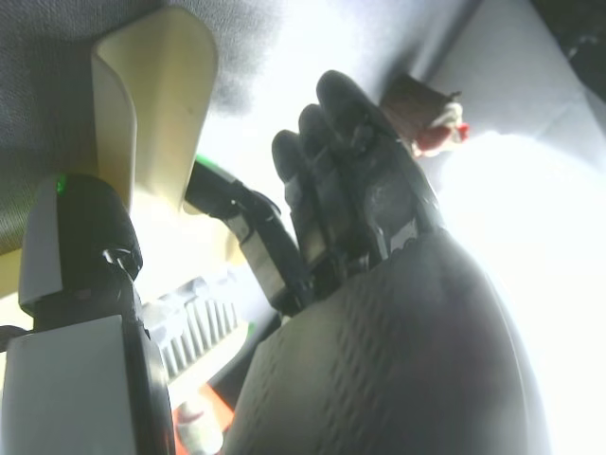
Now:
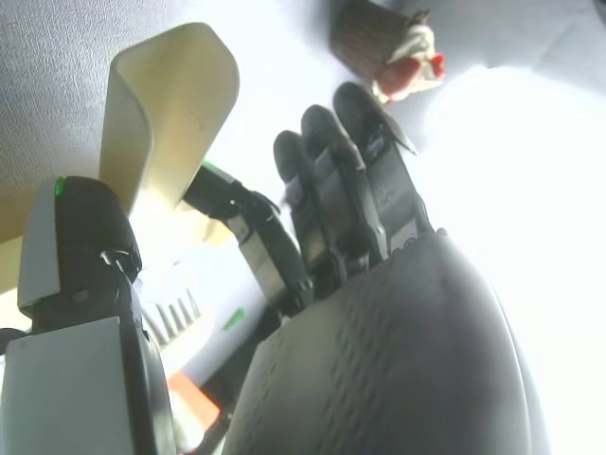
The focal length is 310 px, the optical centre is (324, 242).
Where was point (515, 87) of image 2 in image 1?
[521, 152]
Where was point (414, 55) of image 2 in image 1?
[447, 124]
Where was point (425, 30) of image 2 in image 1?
[456, 106]
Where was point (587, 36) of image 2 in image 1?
[580, 119]
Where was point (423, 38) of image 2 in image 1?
[454, 112]
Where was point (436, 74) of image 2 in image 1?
[462, 139]
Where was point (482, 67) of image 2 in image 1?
[495, 133]
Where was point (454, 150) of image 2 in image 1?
[465, 196]
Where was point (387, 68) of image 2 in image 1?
[426, 132]
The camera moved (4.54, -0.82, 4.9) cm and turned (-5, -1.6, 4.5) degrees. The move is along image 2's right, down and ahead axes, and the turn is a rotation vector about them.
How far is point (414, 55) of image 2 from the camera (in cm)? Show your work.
Same point in image 1: (447, 124)
Lens distortion: small
Without the rotation = (447, 124) rotated by (5, 1.6, -4.5) degrees = (451, 80)
Shift in x = 451 − 414 = 37 px
Pixels from centre = 451 − 324 = 127 px
Depth = (focal length × move right − pixels from centre × move ahead) / shift = (310 × 4.54 − 127 × 4.9) / 37 = (1407.4 − 622.3) / 37 = 785.1 / 37 = 21.2 cm
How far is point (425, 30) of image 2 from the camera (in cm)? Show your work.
Same point in image 1: (456, 106)
Lens distortion: small
Without the rotation = (456, 106) rotated by (5, 1.6, -4.5) degrees = (460, 59)
Shift in x = 460 − 425 = 35 px
Pixels from centre = 460 − 324 = 136 px
Depth = (focal length × move right − pixels from centre × move ahead) / shift = (310 × 4.54 − 136 × 4.9) / 35 = (1407.4 − 666.4) / 35 = 741 / 35 = 21.2 cm
